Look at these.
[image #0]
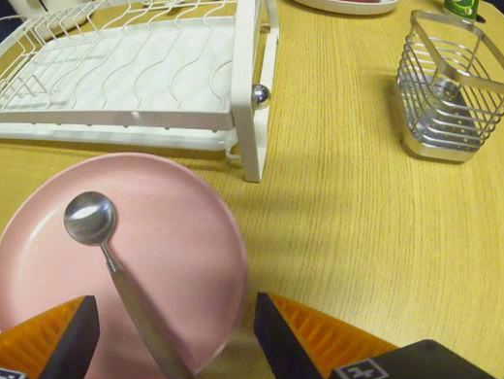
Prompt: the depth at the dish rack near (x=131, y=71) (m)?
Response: 0.33 metres.

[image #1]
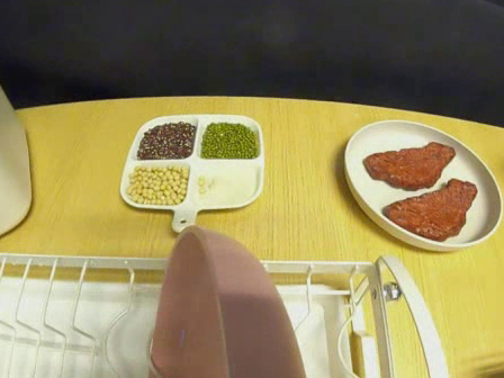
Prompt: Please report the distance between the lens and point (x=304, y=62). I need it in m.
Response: 0.53 metres.

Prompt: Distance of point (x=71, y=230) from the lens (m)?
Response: 0.35 metres.

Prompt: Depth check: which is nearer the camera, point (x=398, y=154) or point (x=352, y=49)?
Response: Point (x=398, y=154).

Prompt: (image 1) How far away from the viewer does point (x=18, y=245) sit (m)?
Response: 0.34 metres.

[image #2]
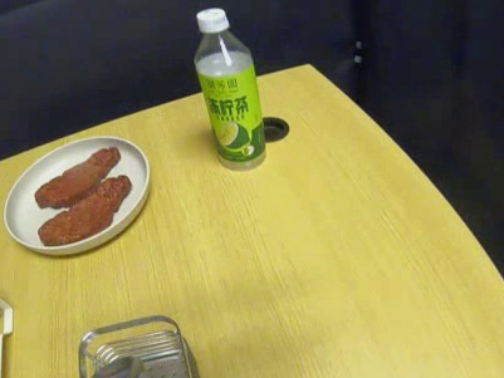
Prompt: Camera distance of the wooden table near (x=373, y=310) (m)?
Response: 0.35 metres.

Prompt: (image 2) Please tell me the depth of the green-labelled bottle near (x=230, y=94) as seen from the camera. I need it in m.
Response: 0.43 metres.

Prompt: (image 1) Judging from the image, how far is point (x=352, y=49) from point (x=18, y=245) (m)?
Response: 0.54 metres.

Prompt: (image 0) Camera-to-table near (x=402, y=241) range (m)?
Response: 0.20 metres.

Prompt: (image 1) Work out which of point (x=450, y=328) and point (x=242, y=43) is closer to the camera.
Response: Point (x=450, y=328).

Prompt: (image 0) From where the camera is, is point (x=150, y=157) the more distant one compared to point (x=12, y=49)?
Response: No.

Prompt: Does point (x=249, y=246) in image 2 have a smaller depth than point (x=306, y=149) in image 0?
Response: No.

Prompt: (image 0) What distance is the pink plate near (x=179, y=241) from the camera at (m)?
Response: 0.21 metres.

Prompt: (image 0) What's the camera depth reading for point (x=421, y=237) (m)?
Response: 0.20 metres.

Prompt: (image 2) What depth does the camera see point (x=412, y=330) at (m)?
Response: 0.33 metres.

